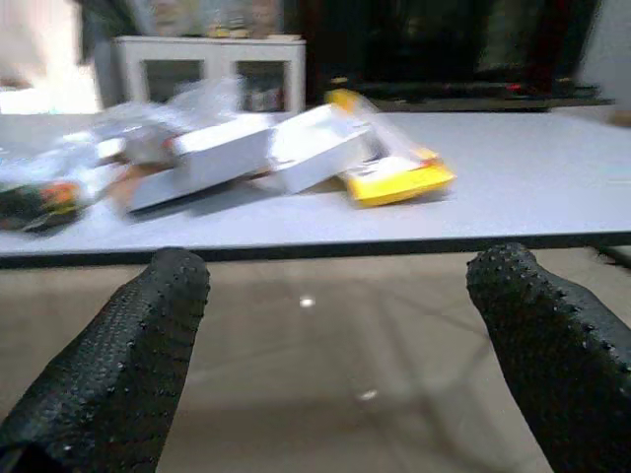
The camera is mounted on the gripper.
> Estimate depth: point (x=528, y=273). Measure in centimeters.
about 8.1 cm
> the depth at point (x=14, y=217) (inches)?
about 11.7 in
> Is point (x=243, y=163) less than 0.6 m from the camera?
yes
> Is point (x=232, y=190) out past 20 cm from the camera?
yes
